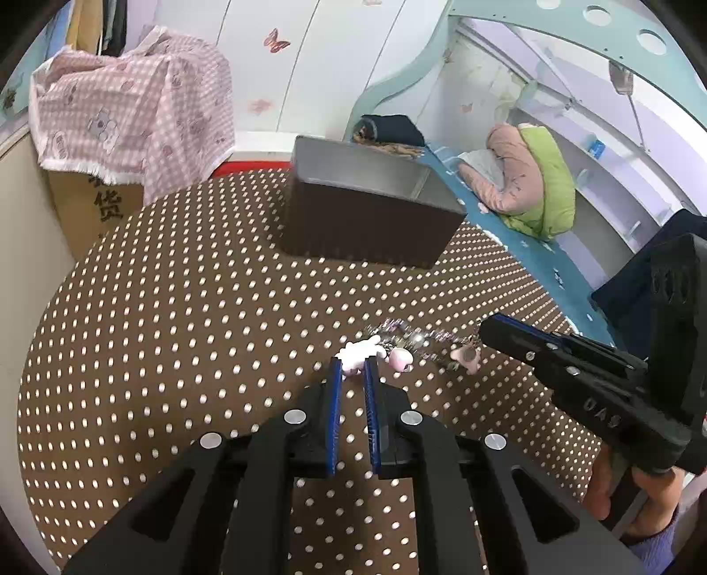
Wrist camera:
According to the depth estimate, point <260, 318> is 16.8 cm from the camera.
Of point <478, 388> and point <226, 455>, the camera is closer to point <226, 455>.
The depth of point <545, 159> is 103.5 cm.
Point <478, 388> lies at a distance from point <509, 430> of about 4.4 cm.
